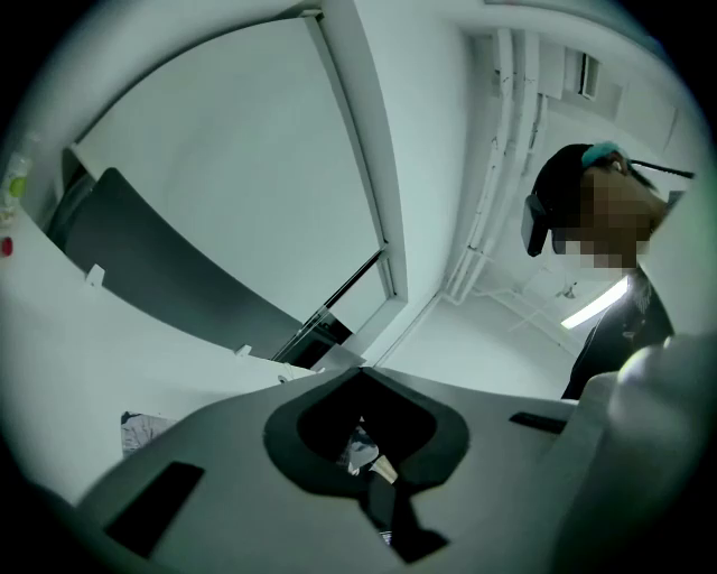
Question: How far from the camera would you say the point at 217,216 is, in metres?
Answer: I'd say 0.430 metres.

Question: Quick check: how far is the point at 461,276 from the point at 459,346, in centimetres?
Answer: My estimate is 122.5 centimetres.

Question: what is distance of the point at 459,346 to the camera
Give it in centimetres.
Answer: 255.7 centimetres or so.

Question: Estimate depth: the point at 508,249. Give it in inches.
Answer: About 81.9 inches from the camera.

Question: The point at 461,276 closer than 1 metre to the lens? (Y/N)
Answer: N.

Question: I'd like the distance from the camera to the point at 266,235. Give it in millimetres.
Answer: 588 millimetres.

